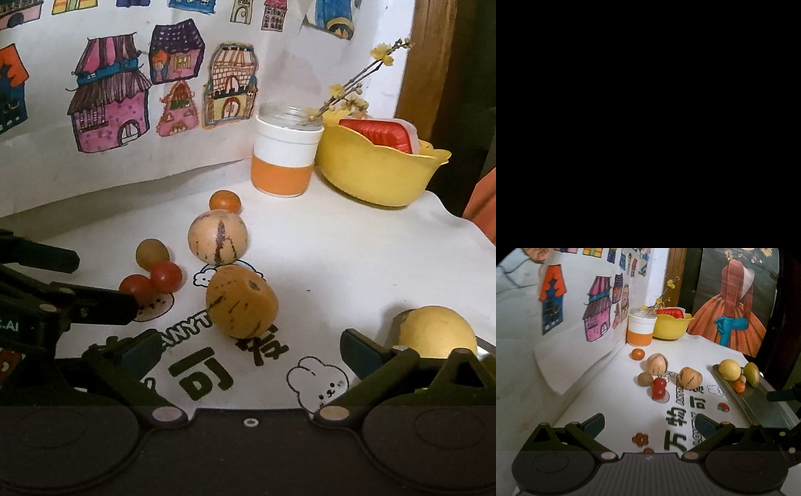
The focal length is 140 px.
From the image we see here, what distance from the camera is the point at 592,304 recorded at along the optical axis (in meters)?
0.183

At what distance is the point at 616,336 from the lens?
0.312 metres

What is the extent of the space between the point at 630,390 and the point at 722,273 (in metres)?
0.885

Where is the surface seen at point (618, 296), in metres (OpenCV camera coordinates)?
(-0.066, -0.176, 0.254)

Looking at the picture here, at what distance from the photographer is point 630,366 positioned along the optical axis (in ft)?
1.040

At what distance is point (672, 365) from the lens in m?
0.356

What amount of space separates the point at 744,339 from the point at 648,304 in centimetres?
70.8

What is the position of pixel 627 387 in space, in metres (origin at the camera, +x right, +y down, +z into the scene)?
(-0.041, 0.013, 0.256)

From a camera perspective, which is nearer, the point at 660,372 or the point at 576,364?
the point at 576,364

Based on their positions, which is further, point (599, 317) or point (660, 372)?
point (660, 372)

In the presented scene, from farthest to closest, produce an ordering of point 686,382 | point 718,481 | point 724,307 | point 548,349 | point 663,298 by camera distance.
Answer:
1. point 724,307
2. point 663,298
3. point 686,382
4. point 548,349
5. point 718,481

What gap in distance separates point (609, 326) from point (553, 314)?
142mm

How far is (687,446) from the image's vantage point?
0.565 feet

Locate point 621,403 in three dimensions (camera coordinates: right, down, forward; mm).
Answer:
(-45, 38, 221)

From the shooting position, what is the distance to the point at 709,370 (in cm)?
36.3

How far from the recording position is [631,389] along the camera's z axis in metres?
0.254

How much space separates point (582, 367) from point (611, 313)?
0.123 m

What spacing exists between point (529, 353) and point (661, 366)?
23.4 cm

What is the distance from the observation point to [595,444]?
6.9 cm

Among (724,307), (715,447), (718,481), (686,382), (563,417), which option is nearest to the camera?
(718,481)

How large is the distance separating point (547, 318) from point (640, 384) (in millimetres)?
190

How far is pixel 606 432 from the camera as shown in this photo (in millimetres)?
172
